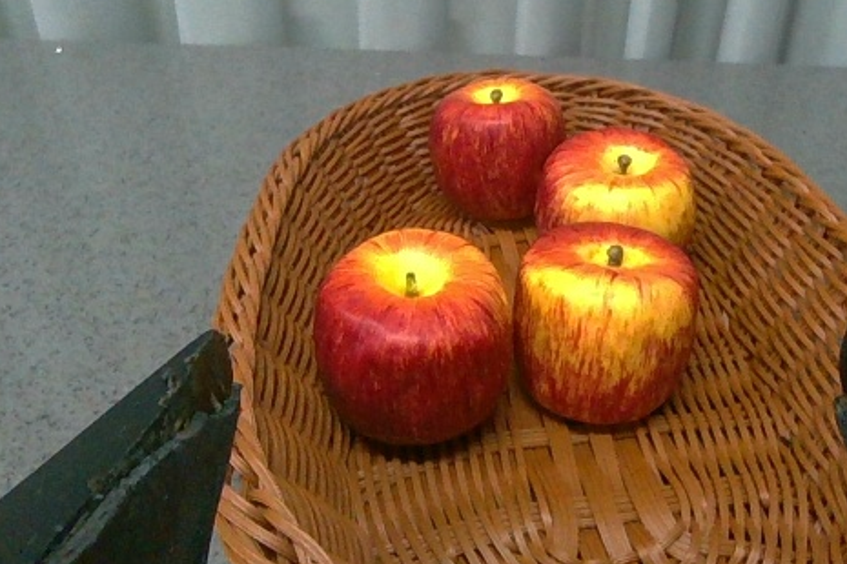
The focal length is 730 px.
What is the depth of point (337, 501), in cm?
22.6
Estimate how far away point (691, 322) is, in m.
0.25
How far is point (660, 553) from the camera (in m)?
0.22
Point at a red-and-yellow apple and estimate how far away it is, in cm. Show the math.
Position in the image: (496, 130)
Edges: (462, 210), (518, 79)
Span in the image = sqrt((518 - 462)**2 + (210 - 79)**2) = 142 px
Physical span ~ 7.3 cm
Distance = focal length * physical span / span in the image = 730 * 7.3 / 142 = 37.5 cm
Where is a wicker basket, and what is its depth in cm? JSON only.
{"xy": [722, 503], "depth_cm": 23.8}
